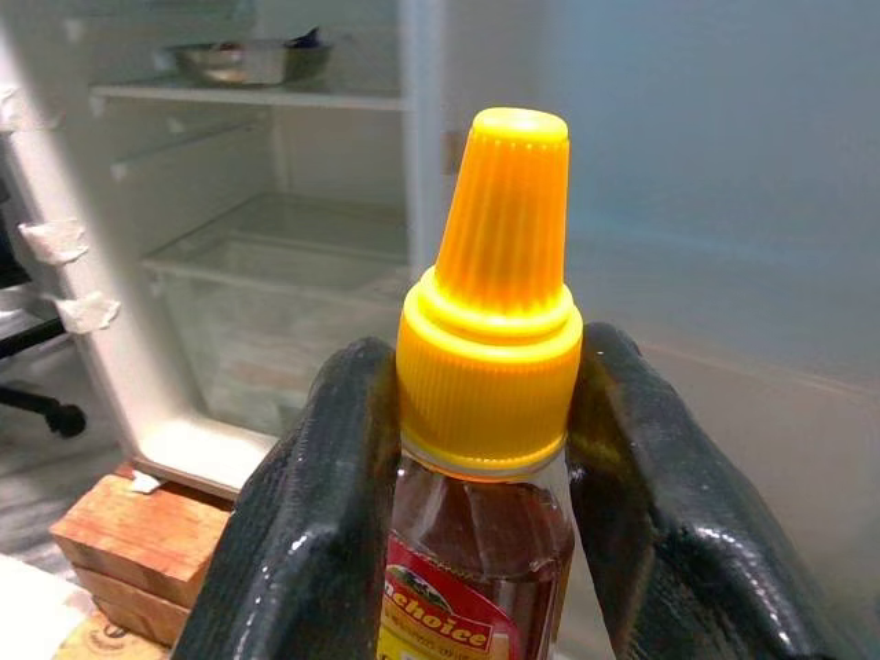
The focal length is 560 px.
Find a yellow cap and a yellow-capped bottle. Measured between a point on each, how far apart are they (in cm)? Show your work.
Yellow cap: at (490, 319), depth ≈ 7.2 cm
Yellow-capped bottle: at (481, 542), depth ≈ 8.7 cm
Offset across the image ≈ 3.5 cm
Depth offset = 8.7 - 7.2 = 1.5 cm
Total distance = sqrt(offset across the image^2 + depth offset^2) = sqrt(3.5^2 + 1.5^2) = 3.8 cm
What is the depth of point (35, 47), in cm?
48.4
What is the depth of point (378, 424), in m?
0.071
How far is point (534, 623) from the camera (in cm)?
9.4
